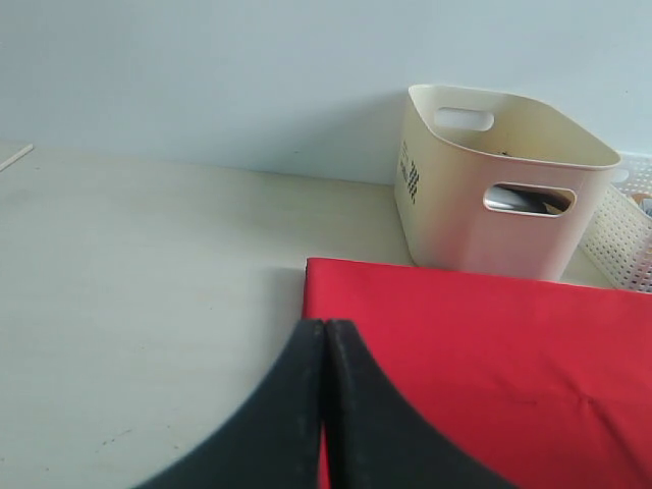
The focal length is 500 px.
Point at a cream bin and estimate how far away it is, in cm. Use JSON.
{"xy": [480, 223], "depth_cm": 46.2}
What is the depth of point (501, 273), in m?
0.493
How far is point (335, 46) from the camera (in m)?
0.599
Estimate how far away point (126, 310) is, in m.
0.416
